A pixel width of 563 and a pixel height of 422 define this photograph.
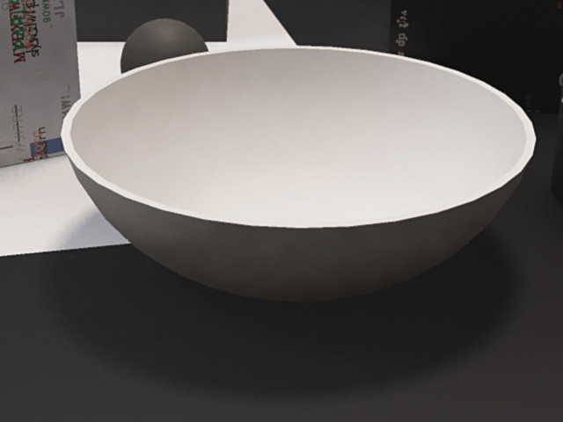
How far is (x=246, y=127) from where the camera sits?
49.5 cm

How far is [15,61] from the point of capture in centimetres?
49.6

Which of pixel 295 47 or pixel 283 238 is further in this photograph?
pixel 295 47

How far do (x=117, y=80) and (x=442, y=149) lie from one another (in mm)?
129

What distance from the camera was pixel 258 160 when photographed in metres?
0.491

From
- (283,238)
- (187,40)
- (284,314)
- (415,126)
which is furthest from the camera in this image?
(187,40)

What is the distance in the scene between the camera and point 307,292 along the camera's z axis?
38.2 centimetres

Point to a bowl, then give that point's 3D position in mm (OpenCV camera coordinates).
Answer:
(297, 166), at (7, -18, 491)

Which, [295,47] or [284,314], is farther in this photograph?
[295,47]

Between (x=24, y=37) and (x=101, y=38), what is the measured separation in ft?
0.563

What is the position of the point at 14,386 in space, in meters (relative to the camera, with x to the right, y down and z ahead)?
(-0.082, 0.054, 0.369)

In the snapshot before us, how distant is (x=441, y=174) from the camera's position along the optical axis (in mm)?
464

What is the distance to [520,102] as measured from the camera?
574 mm

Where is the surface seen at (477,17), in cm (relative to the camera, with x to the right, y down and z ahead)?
(9.1, -9.0, 56.0)

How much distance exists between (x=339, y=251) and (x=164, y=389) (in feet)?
0.226

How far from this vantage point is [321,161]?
0.492m

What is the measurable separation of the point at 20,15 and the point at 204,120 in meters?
0.087

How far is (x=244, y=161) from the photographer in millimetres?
489
